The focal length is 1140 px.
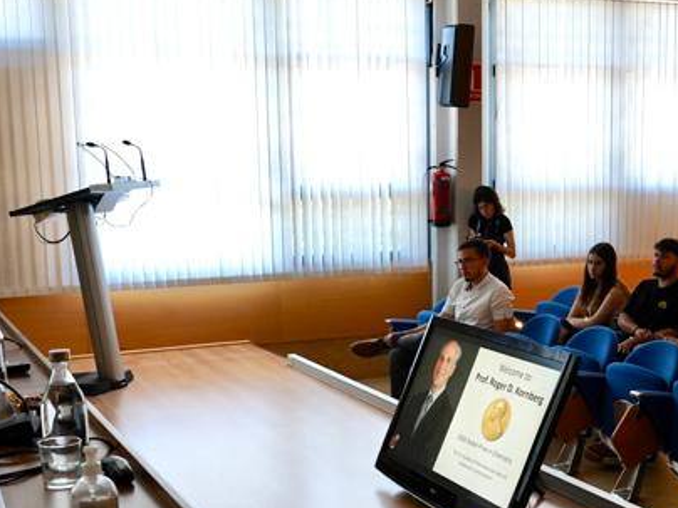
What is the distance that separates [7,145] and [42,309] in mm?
1419

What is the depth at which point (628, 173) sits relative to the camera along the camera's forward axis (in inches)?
479

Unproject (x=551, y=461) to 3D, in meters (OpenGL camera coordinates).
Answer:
(1.26, -1.23, -6.60)

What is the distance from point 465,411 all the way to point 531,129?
6.96 meters

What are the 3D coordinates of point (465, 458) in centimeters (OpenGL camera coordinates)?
(57, -91, -502)

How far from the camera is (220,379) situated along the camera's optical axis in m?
8.93

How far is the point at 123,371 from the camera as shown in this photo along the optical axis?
895cm

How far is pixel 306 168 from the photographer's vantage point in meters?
10.8

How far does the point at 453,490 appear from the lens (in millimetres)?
5034

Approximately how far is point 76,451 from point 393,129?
334 inches

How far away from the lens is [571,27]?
11767 mm

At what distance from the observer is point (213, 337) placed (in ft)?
35.4

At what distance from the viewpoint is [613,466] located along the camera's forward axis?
6640mm

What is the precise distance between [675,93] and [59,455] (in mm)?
10642

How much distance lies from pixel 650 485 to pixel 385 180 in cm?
541

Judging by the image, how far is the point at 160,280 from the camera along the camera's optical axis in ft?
34.0

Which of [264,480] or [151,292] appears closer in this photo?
[264,480]

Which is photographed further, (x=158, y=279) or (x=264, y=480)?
(x=158, y=279)

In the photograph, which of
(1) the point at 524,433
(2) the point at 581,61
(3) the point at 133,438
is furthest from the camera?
(2) the point at 581,61

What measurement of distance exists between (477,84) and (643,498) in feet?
19.0

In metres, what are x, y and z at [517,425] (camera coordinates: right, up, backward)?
(0.75, -0.71, -4.68)

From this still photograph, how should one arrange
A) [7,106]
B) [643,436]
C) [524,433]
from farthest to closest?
[7,106], [643,436], [524,433]

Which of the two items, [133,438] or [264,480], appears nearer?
[264,480]
